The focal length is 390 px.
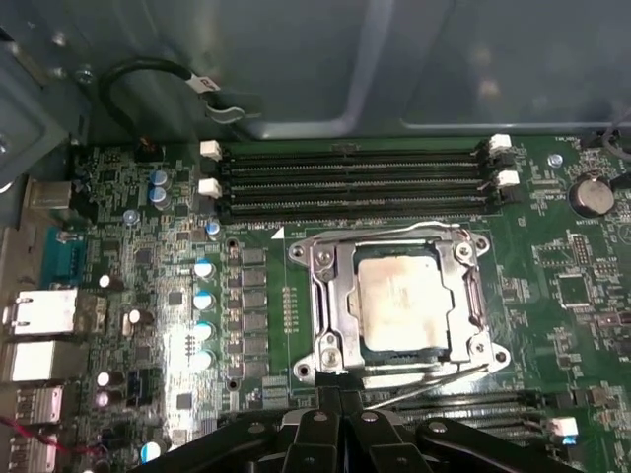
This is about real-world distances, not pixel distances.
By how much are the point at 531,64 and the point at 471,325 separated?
0.396 ft

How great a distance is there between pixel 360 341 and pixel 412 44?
0.129 m

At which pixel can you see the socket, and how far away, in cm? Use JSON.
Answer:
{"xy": [325, 305], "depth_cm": 18.5}

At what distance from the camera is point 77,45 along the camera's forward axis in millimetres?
143

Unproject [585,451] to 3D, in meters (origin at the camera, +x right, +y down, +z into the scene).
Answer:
(0.125, 0.097, 0.178)

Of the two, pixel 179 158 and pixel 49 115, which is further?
pixel 179 158

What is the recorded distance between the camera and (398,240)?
196 mm

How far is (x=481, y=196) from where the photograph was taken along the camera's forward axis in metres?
0.207

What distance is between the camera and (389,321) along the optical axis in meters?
0.181

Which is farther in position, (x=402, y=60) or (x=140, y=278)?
(x=140, y=278)

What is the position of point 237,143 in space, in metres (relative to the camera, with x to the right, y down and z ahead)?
(-0.041, -0.053, 0.210)

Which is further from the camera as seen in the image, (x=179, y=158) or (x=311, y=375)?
(x=179, y=158)

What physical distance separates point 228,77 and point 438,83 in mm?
95

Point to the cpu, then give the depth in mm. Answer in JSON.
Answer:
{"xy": [398, 303], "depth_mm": 184}

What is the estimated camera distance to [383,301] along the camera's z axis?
0.184 m

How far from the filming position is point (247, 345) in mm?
176

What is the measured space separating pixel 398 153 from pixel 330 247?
6.6cm

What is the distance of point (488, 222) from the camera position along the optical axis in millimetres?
207

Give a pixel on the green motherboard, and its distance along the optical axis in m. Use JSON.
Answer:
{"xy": [552, 296], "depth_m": 0.198}

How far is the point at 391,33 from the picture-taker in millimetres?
149
